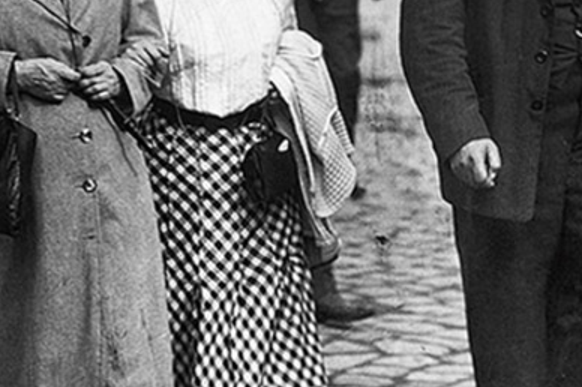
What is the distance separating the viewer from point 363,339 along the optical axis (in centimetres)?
652

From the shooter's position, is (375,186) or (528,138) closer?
(528,138)

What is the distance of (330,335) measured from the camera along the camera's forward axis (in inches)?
261

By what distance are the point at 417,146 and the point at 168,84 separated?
5.25 metres

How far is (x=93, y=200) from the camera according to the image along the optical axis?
4463mm

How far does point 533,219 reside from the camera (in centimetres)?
471

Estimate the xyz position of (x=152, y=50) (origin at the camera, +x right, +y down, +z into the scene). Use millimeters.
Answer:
(-368, -381, 4583)

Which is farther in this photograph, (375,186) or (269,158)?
(375,186)

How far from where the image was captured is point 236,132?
15.9ft

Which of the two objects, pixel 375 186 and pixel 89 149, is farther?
pixel 375 186

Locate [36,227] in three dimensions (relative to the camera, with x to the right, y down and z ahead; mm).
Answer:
(-658, 88, 4461)

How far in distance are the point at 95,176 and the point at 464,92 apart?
0.99 m

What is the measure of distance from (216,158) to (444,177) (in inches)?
24.7

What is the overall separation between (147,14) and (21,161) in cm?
59

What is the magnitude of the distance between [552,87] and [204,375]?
123cm

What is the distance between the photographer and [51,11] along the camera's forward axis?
4.47 m

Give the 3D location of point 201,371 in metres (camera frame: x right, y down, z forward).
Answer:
(-0.25, 0.49, 4.82)

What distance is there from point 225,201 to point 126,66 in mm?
546

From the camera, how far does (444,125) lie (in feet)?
15.0

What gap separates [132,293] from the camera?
449cm

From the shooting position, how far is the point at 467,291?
4.82 metres
